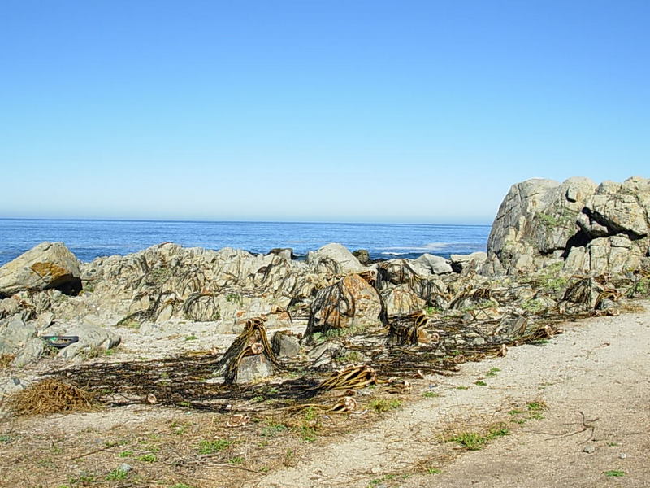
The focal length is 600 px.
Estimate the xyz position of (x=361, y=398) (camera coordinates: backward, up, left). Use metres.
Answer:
(-8.75, -2.24, -0.53)

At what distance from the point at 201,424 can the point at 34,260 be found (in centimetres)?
1809

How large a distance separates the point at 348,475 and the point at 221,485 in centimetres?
126

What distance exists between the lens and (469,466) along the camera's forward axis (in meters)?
6.10

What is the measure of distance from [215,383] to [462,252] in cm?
5759

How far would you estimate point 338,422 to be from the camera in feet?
25.3

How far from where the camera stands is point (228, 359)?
11383mm

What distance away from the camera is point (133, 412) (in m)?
8.66

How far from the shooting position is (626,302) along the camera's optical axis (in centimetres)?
1527

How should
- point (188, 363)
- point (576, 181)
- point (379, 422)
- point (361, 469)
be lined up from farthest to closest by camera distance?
point (576, 181), point (188, 363), point (379, 422), point (361, 469)

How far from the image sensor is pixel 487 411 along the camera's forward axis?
7980 millimetres

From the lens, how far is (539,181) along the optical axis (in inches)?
1184

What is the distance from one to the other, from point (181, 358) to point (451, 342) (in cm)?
585

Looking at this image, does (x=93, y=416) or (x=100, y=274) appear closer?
(x=93, y=416)

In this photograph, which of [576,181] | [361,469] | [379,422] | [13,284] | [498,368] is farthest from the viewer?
[576,181]

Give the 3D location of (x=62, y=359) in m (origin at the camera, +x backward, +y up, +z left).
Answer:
(-12.98, -2.48, 5.68)

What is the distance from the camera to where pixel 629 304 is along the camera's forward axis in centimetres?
1488

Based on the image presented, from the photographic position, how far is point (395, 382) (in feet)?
31.2

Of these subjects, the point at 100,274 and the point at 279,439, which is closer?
the point at 279,439

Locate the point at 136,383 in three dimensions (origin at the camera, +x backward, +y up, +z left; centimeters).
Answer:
(-1067, -247, 335)

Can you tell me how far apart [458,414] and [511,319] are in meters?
6.31

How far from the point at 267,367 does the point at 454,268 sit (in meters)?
26.5

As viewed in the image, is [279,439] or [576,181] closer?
[279,439]
